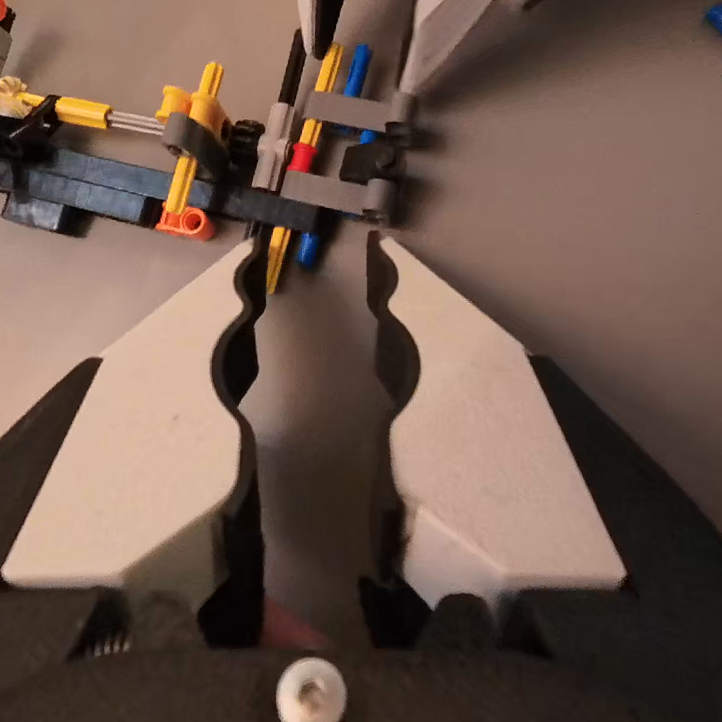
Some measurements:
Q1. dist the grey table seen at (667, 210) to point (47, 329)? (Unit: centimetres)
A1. I get 17.0 centimetres.

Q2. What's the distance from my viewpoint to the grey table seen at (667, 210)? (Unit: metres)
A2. 0.149 metres, roughly.

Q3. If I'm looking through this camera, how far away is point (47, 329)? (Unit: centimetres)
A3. The camera is 15.7 centimetres from point (47, 329).

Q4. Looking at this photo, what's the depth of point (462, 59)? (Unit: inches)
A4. Maybe 6.2 inches.

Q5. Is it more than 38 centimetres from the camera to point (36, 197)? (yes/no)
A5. no

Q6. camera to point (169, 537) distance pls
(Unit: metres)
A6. Somewhere near 0.067 metres.

